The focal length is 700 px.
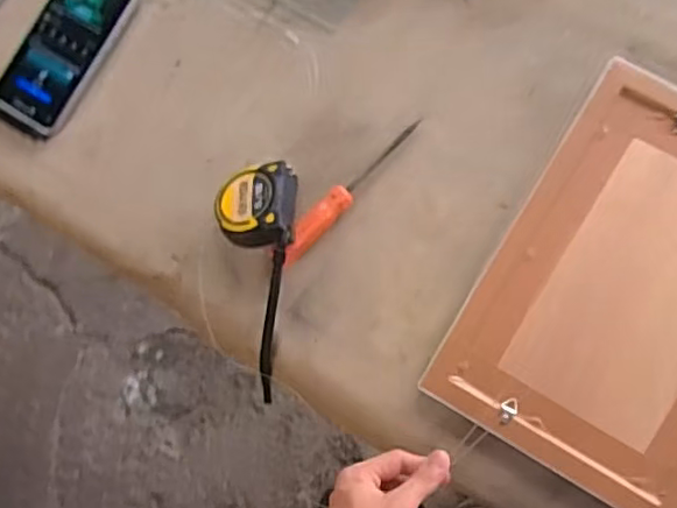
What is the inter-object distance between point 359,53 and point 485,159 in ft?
0.483

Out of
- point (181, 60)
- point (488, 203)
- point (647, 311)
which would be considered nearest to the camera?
point (647, 311)

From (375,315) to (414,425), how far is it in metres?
0.102

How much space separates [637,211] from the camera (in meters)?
0.580

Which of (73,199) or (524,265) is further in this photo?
(73,199)

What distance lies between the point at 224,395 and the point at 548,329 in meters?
0.946

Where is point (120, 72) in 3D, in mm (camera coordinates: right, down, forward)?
(-204, -166, 696)

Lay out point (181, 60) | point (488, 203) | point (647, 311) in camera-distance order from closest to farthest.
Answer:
point (647, 311), point (488, 203), point (181, 60)

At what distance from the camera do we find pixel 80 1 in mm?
703

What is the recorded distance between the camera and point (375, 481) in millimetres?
501

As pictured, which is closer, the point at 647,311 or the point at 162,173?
the point at 647,311

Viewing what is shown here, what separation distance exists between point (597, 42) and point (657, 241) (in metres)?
0.187

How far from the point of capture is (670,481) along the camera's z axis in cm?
53.0

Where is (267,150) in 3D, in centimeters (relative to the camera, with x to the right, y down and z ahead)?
(-6.3, -8.9, 65.3)

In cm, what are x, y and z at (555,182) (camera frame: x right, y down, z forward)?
(18.3, -5.8, 60.0)

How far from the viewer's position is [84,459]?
56.47 inches

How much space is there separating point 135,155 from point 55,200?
0.090 metres

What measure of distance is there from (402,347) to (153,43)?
1.218 feet

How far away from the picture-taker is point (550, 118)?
0.627 m

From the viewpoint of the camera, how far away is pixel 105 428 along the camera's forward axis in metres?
1.440

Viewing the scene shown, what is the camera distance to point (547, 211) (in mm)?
596

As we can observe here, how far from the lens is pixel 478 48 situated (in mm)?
644

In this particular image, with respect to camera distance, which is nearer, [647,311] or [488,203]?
[647,311]
